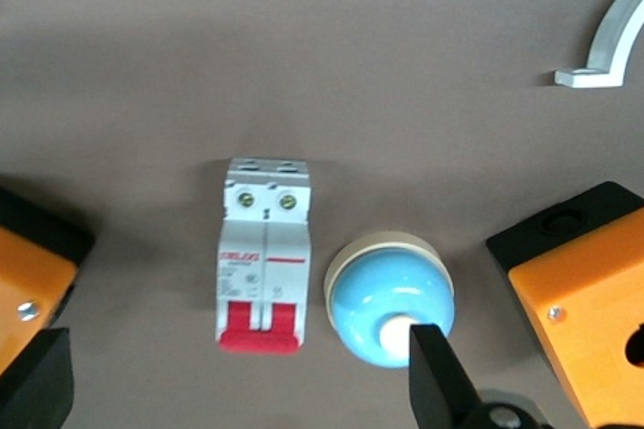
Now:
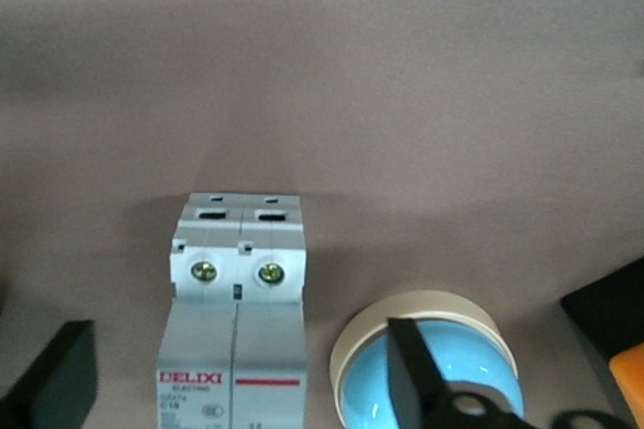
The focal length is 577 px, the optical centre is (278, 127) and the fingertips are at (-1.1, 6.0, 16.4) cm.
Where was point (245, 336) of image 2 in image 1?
[272, 236]
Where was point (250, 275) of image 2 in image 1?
[275, 202]
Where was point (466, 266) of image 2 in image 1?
[419, 214]
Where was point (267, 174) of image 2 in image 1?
[285, 146]
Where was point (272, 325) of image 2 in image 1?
[288, 232]
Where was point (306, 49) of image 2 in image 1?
[312, 63]
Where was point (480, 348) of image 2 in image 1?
[427, 268]
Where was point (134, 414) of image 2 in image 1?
[191, 318]
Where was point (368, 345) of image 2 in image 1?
[350, 264]
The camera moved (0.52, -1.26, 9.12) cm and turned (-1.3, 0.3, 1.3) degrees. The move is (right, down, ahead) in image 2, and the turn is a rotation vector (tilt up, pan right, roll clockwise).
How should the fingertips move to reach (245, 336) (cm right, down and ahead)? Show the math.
Same point in image 1: (272, 236)
Lens distortion: small
Corrected for the turn = (272, 236) rotated by (1.3, -0.3, -1.3) degrees = (271, 223)
Disparity in y = 223 − 336 = -113 px
Pixels from centre = 223 − 127 = 96 px
Depth = (focal length × move down − pixels from centre × move ahead) / disparity = (577 × (-1.26) − 96 × 9.12) / (-113) = (-727.02 − 875.52) / (-113) = -1602.54 / (-113) = 14.2 cm
Right of the camera = (x − centre x) × depth / focal length = (245 − 278) × 14.2 / 577 = -0.8 cm
Down from the camera = (y − centre y) × depth / focal length = (336 − 127) × 14.2 / 577 = 5.1 cm
From the fingertips = (right, down, depth) − fingertips = (-0.8, 5.1, 14.2) − (-1.1, 6.0, 16.4) = (0.3, -0.9, -2.2) cm
Between the fingers? maybe
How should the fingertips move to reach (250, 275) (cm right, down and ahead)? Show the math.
Same point in image 1: (275, 202)
Lens distortion: small
Corrected for the turn = (275, 202) rotated by (1.3, -0.3, -1.3) degrees = (274, 189)
Disparity in y = 189 − 275 = -86 px
Pixels from centre = 189 − 127 = 62 px
Depth = (focal length × move down − pixels from centre × move ahead) / disparity = (577 × (-1.26) − 62 × 9.12) / (-86) = (-727.02 − 565.44) / (-86) = -1292.46 / (-86) = 15.0 cm
Right of the camera = (x − centre x) × depth / focal length = (250 − 278) × 15.0 / 577 = -0.7 cm
Down from the camera = (y − centre y) × depth / focal length = (275 − 127) × 15.0 / 577 = 3.8 cm
From the fingertips = (right, down, depth) − fingertips = (-0.7, 3.8, 15.0) − (-1.1, 6.0, 16.4) = (0.4, -2.2, -1.4) cm
Between the fingers? no
